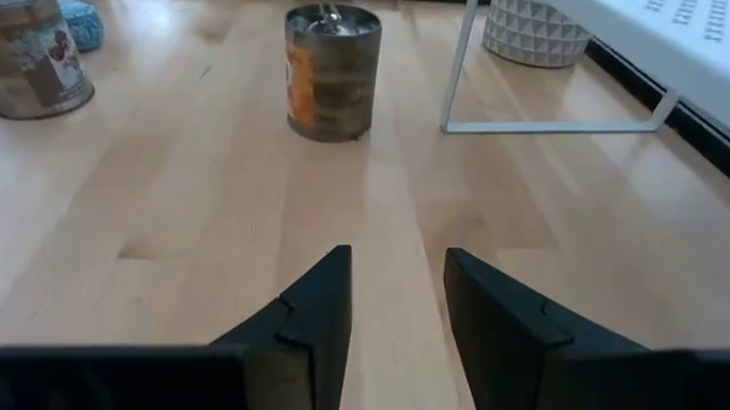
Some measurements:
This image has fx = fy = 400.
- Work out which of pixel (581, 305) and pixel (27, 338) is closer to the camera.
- Pixel (27, 338).
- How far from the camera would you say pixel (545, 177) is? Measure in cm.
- 32.7 cm.
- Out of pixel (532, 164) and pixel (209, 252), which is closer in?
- Pixel (209, 252).
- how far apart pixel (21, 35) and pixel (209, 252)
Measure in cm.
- 22.3 cm.
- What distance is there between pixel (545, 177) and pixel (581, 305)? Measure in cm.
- 12.3 cm.
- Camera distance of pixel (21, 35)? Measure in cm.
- 28.9 cm.
